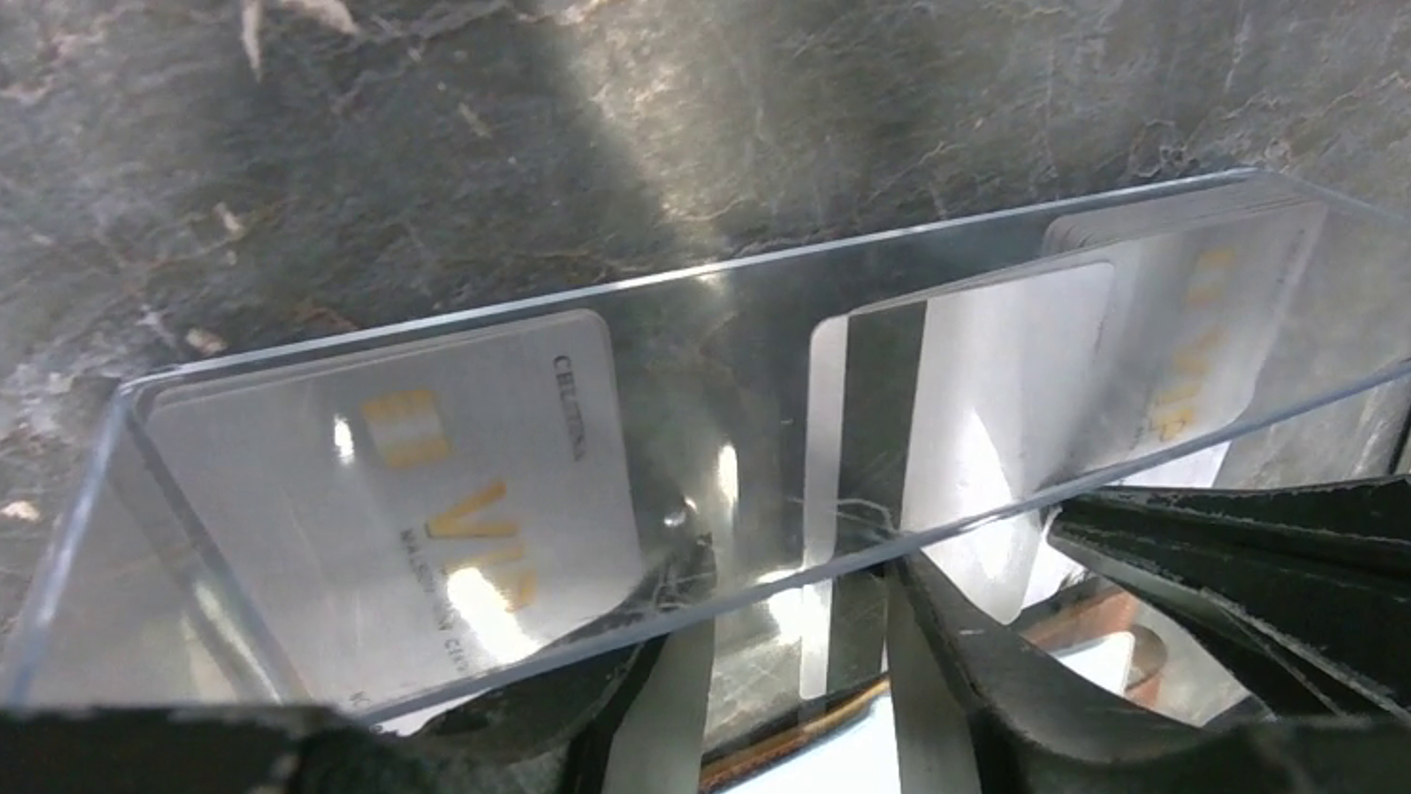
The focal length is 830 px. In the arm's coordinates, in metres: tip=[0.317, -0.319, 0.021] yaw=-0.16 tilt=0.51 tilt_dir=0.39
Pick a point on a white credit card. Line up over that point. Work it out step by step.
White credit card: at (400, 475)
Going straight down, the gripper lands at: (773, 521)
Offset right in the picture ~ -0.057 m
Offset up in the picture ~ 0.033 m
Picture right, in the arm's axes = (cos(yaw), sin(yaw)) = (cos(-0.16), sin(-0.16)) = (0.987, -0.159)
Picture up, in the arm's axes = (-sin(yaw), cos(yaw)) = (0.159, 0.987)
Move = offset right * picture right + offset up * picture up = -0.057 * (0.987, -0.159) + 0.033 * (0.159, 0.987) = (-0.051, 0.042) m
Target = tip + move = (0.317, -0.319) + (-0.051, 0.042) = (0.266, -0.277) m
Length of the move = sqrt((-0.051)**2 + 0.042**2) = 0.066 m
Lined up to begin with (within 0.02 m)? 0.066 >= 0.02, so no
